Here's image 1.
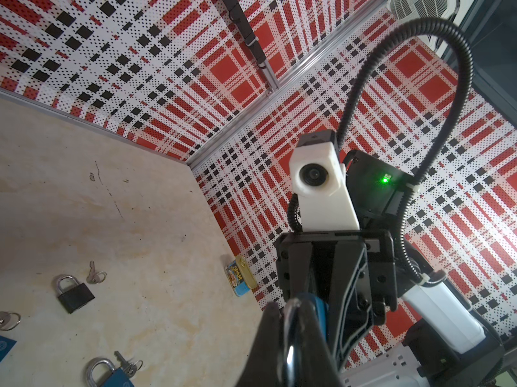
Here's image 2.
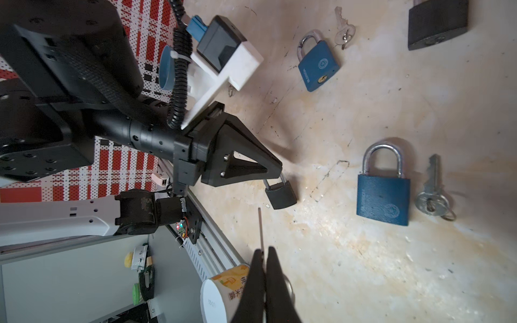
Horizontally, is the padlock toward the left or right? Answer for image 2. right
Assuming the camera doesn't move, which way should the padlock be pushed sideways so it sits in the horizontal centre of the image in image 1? right
